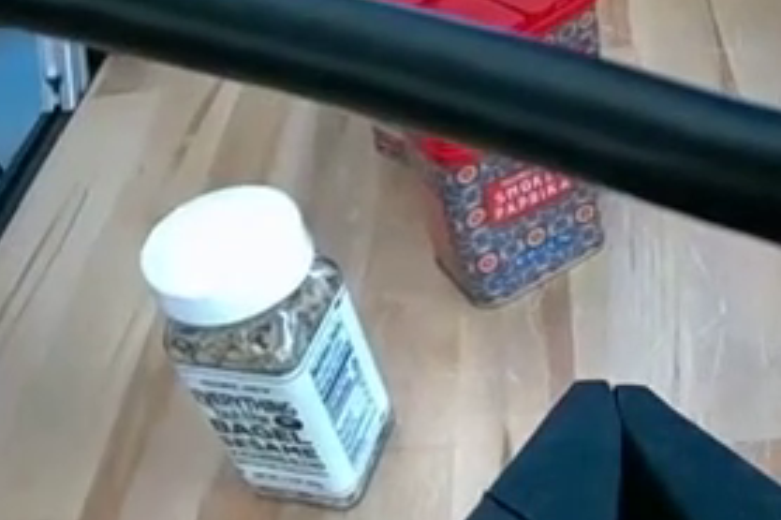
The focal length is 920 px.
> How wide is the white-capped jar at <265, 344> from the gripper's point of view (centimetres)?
5.4 centimetres
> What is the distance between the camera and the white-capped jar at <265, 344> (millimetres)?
252 millimetres
